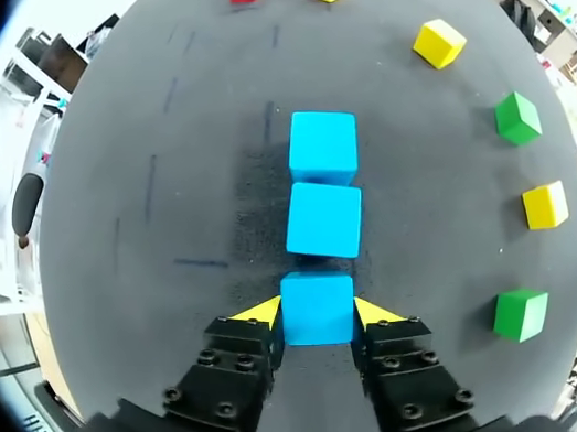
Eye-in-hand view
Which sits further from the lens, the spot at (303, 225) or the spot at (360, 64)?
the spot at (360, 64)
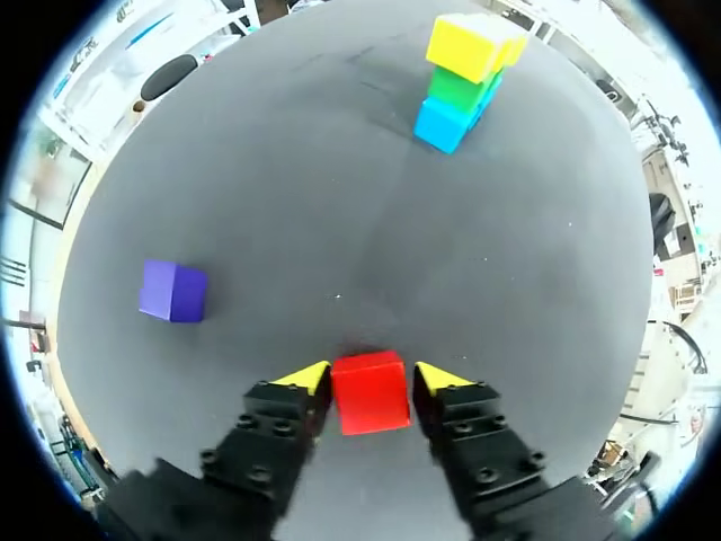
Which sits further from the lens, the spot at (519, 333) or the purple cube at (172, 291)?
the spot at (519, 333)
